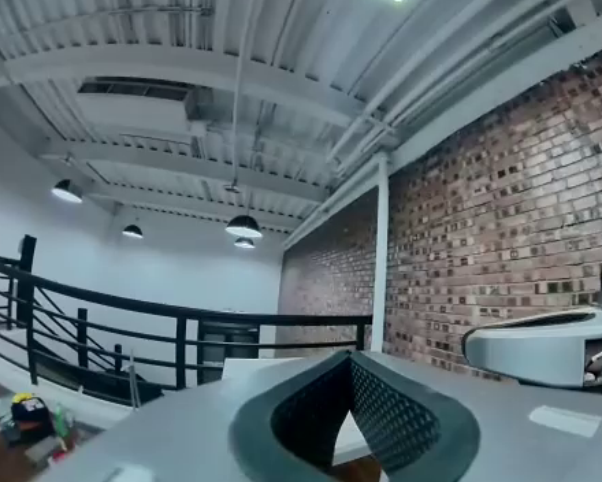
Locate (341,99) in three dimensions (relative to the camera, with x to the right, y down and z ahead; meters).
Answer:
(0.329, -1.358, 1.741)

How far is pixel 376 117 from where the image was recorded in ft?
6.12

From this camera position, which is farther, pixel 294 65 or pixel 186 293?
pixel 186 293

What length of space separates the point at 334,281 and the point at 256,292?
165.64 inches

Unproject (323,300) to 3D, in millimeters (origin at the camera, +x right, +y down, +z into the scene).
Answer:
(331, 925, 3115)

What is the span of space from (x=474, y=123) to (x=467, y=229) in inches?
31.17

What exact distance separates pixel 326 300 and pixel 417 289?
1.81m

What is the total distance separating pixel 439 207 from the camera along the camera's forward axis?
4.218ft

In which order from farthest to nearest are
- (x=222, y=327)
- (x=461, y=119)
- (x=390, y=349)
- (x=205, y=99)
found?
(x=222, y=327) → (x=205, y=99) → (x=390, y=349) → (x=461, y=119)

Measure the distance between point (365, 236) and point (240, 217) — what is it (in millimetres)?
1773

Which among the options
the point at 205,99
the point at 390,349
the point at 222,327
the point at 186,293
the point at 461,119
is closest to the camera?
the point at 461,119

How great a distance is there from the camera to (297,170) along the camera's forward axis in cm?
337.3

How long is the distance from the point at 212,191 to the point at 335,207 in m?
2.92

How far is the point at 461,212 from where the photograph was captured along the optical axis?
3.576 feet

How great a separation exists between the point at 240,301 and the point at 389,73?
643.3cm

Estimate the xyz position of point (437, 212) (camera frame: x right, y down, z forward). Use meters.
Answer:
(0.992, -0.222, 1.305)

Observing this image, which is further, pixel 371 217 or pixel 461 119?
pixel 371 217

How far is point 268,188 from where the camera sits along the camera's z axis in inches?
136.54

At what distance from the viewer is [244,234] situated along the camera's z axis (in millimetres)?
3268

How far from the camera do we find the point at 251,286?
6.46 metres

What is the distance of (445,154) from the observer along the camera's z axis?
1.28 meters

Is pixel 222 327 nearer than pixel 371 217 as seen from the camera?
No

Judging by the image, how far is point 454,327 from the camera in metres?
0.99
